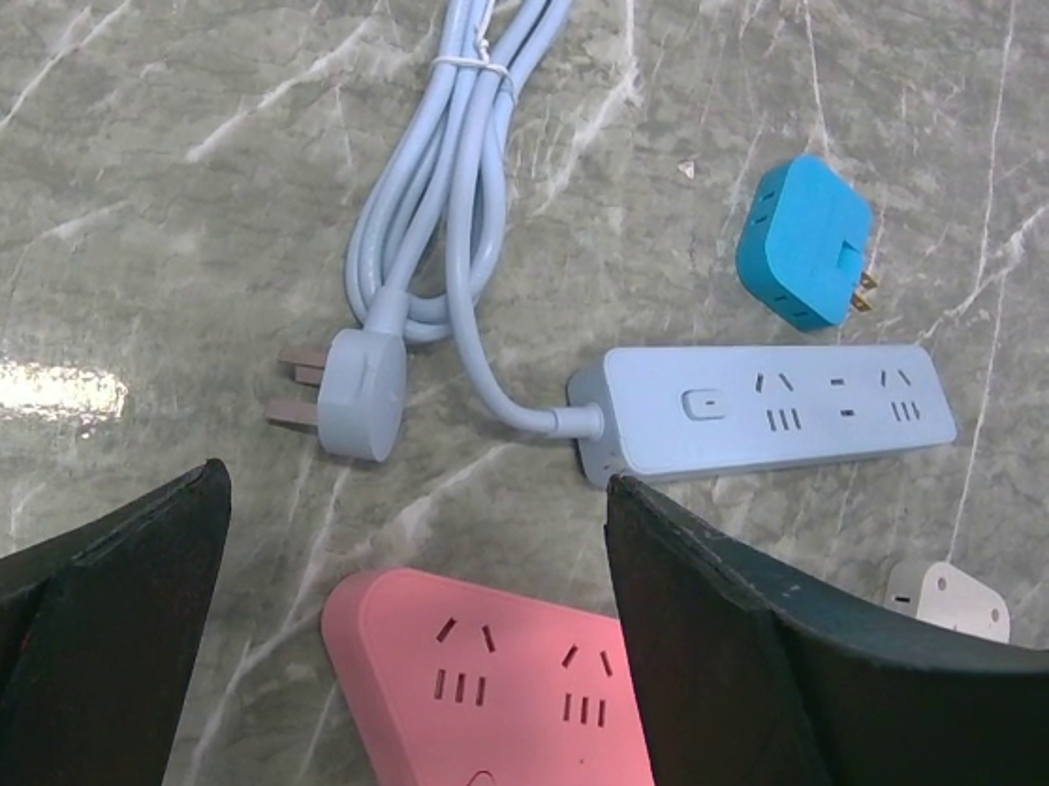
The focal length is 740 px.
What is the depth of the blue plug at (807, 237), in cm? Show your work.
True size ≈ 6.8 cm
Opposite edges: (782, 314), (830, 169)
Size in pixels = √((830 − 782)² + (314 − 169)²) = 153 px
Depth = focal length × true size / size in pixels = 740 × 6.8 / 153 = 32.9 cm
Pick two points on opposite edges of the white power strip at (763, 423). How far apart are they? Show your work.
True size ≈ 4.5 cm
Opposite edges: (756, 346), (767, 467)
Size in pixels = √((767 − 756)² + (467 − 346)²) = 121 px
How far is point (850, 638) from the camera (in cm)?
7.0
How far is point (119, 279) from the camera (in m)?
0.208
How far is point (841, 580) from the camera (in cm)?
31.4
